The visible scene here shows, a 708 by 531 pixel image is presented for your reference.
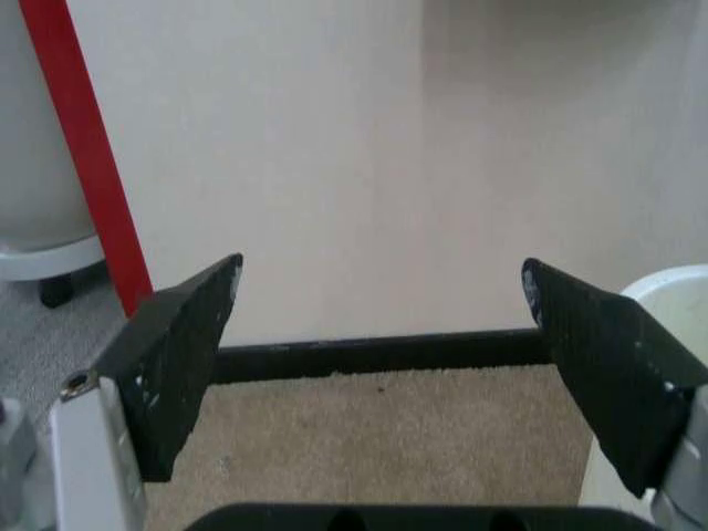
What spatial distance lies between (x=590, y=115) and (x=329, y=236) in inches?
13.43

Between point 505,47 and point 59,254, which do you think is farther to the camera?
point 59,254

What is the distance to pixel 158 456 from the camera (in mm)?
79

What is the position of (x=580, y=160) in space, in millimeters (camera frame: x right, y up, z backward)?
(290, 99, -449)

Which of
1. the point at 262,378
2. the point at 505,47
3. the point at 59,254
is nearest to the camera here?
the point at 505,47

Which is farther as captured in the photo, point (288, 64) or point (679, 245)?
point (679, 245)

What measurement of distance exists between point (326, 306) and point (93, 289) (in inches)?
23.80

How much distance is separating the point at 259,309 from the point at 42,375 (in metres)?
0.43

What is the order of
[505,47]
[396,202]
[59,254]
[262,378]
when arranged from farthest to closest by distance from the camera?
[59,254]
[262,378]
[396,202]
[505,47]

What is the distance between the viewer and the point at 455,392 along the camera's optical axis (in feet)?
1.79

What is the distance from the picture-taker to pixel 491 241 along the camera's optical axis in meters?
0.49

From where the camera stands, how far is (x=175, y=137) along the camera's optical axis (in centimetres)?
44.5

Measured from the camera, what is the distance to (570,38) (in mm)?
397

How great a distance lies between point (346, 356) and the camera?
1.857ft

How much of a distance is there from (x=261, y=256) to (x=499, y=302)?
35.1 centimetres

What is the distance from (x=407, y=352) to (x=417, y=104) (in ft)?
0.92

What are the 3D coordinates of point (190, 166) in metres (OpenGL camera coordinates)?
(-0.204, 0.095, -0.459)

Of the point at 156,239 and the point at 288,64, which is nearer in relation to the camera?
the point at 288,64

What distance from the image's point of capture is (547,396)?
52.8 centimetres

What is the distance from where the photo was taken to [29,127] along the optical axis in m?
0.63

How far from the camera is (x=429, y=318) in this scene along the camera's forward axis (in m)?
0.54

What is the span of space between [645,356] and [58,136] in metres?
0.85

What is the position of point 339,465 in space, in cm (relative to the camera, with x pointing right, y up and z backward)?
(-1.5, -19.9, -47.8)
